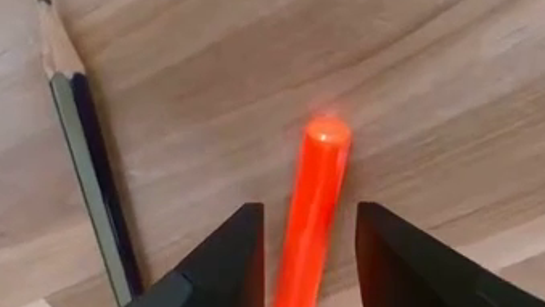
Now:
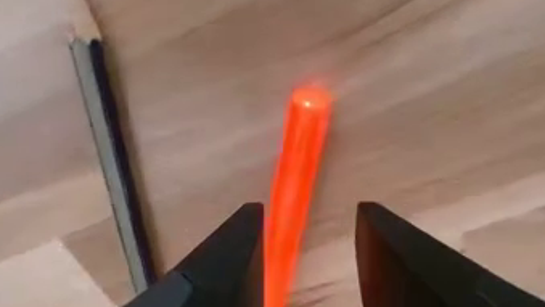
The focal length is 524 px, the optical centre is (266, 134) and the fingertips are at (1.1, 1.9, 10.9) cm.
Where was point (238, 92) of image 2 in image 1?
[242, 127]
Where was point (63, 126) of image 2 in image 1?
[43, 172]
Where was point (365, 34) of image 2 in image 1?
[384, 56]
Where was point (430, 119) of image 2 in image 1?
[458, 148]
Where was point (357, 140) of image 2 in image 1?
[377, 175]
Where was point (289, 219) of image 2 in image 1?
[305, 262]
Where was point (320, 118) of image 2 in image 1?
[339, 151]
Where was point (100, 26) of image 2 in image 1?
[83, 58]
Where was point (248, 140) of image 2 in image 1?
[255, 180]
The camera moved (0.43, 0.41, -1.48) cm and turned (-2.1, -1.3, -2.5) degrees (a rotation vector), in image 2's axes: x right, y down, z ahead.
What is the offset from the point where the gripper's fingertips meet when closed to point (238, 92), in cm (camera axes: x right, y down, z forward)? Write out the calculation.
Match in image 1: (242, 127)
Lens distortion: small
Corrected for the turn = (242, 127) rotated by (2.1, 1.3, 2.5) degrees = (255, 107)
Shift in x = 255 - 238 = 17 px
Pixels from centre = 255 - 266 = -11 px
Depth = (focal length * move right - pixels from centre * move ahead) / shift = (524 * 0.43 - (-11) * (-1.48)) / 17 = (225.32 - 16.28) / 17 = 209.04 / 17 = 12.3 cm
Right of the camera = (x - centre x) * depth / focal length = (238 - 266) * 12.3 / 524 = -0.7 cm
Down from the camera = (y - centre y) * depth / focal length = (92 - 134) * 12.3 / 524 = -1.0 cm
Offset = (right, down, depth) - fingertips = (-0.7, -1.0, 12.3) - (1.1, 1.9, 10.9) = (-1.8, -2.9, 1.4) cm
If I closed now, would that point be between the fingertips? no
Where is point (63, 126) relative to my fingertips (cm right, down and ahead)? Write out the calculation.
Match in image 1: (43, 172)
Lens distortion: small
Corrected for the turn = (43, 172) rotated by (2.1, 1.3, 2.5) degrees = (56, 143)
Shift in y = 143 - 126 = 17 px
Pixels from centre = 143 - 134 = 9 px
Depth = (focal length * move down - pixels from centre * move ahead) / shift = (524 * 0.41 - 9 * (-1.48)) / 17 = (214.84 - (-13.32)) / 17 = 228.16 / 17 = 13.4 cm
Right of the camera = (x - centre x) * depth / focal length = (63 - 266) * 13.4 / 524 = -5.2 cm
Down from the camera = (y - centre y) * depth / focal length = (126 - 134) * 13.4 / 524 = -0.2 cm
Offset = (right, down, depth) - fingertips = (-5.2, -0.2, 13.4) - (1.1, 1.9, 10.9) = (-6.3, -2.1, 2.5) cm
If I closed now, would that point be between the fingertips? no
